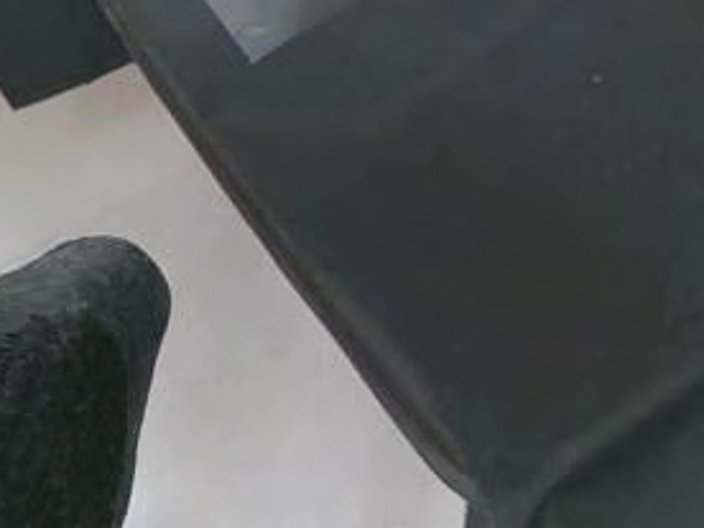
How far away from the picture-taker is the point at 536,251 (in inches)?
7.62

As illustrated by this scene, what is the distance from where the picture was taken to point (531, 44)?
8.80 inches

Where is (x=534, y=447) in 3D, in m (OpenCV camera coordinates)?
(0.030, 0.030, 0.171)

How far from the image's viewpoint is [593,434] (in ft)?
0.56

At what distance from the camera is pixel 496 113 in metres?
0.21

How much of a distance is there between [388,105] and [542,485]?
0.09 meters

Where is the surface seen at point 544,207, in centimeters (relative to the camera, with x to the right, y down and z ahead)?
(3.7, -1.1, 19.9)

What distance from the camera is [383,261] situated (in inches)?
7.84

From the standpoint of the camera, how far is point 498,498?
0.17m

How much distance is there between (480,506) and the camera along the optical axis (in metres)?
0.17

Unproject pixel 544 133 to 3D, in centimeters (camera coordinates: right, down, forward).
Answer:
(3.9, -2.6, 20.8)

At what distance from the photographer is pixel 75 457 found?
0.08 meters

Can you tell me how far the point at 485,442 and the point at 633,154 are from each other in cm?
6.6

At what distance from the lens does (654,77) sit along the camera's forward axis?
0.21 m

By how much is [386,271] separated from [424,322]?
0.01m

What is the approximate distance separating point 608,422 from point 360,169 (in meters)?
0.07
